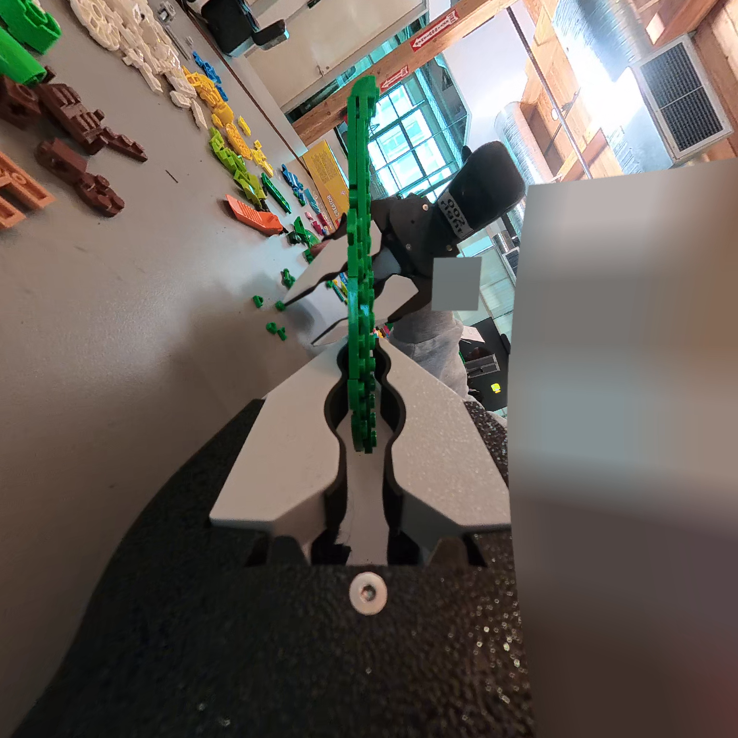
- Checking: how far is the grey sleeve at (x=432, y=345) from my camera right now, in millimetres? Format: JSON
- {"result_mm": 362}
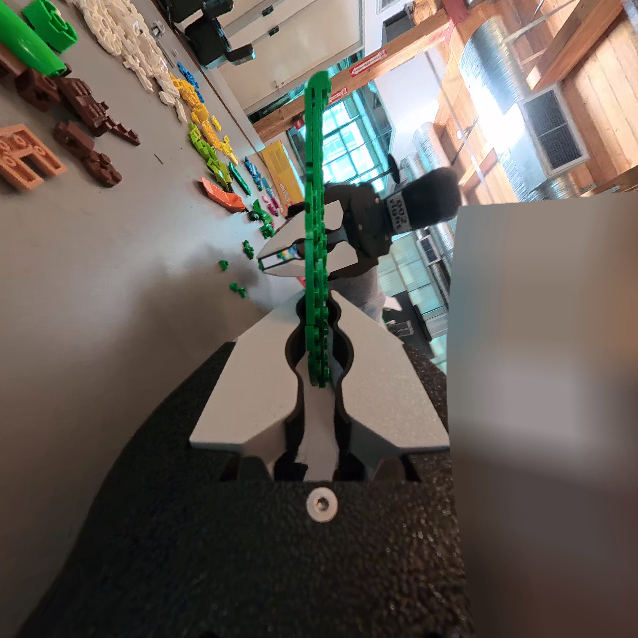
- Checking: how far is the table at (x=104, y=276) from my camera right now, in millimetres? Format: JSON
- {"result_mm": 107}
